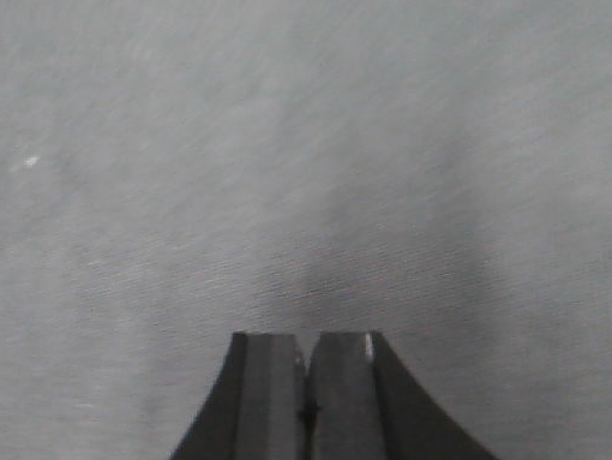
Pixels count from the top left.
Prompt: I'm trying to figure out how much farther back the point at <11, 103> is than the point at <119, 376>. Any idea?
Response: 38 mm.

Prompt: Less than 400 mm from the camera: is that where the point at <367, 28> is?
Response: Yes.

Prompt: please estimate depth for the point at <463, 351>
Response: 215 mm.

Prompt: Estimate how far from the lens the point at <552, 434> is.
Response: 204 mm.

Prompt: Distance, the point at <367, 28> to the point at <455, 346>?
Response: 139 mm.

